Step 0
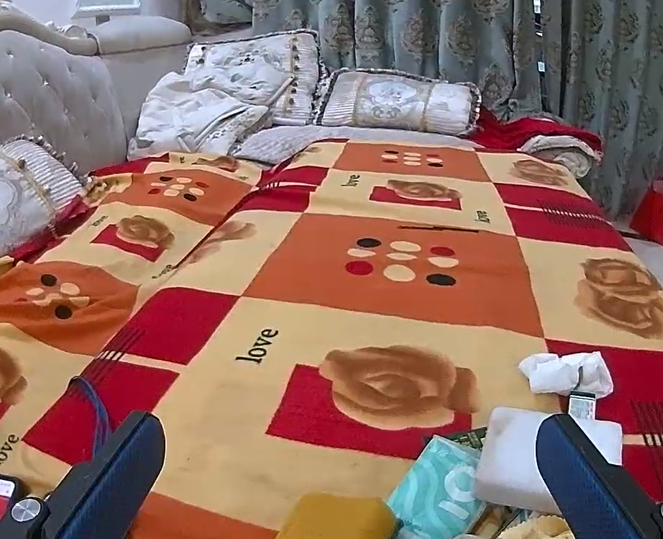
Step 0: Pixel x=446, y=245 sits 60.7 cm from the camera.
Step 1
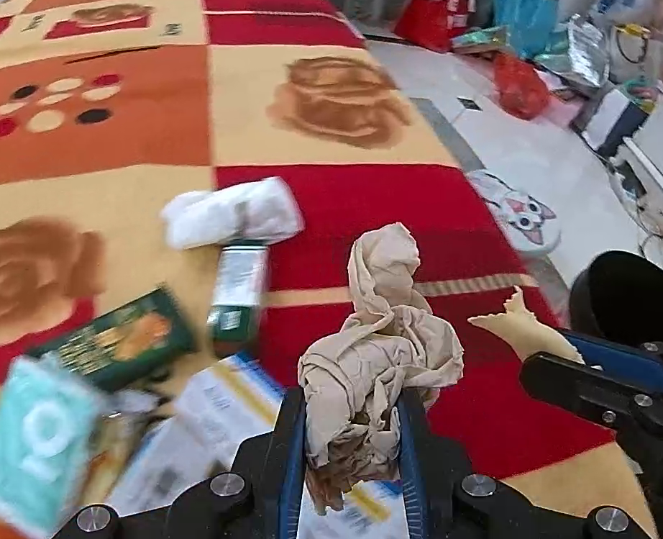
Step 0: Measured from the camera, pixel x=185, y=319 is 45.9 cm away.
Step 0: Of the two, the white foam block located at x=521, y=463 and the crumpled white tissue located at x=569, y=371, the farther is the crumpled white tissue.
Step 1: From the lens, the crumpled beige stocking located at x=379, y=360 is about 11.4 cm away.
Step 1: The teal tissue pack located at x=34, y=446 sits 15.0 cm from the camera.
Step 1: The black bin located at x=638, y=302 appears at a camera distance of 42.8 cm.
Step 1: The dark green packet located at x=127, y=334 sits 22.1 cm from the camera.
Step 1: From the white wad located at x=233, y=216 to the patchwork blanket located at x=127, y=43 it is 38.5 cm.
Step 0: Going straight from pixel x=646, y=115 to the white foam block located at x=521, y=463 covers 234.5 cm.
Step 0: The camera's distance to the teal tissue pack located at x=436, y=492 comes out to 23.5 cm.
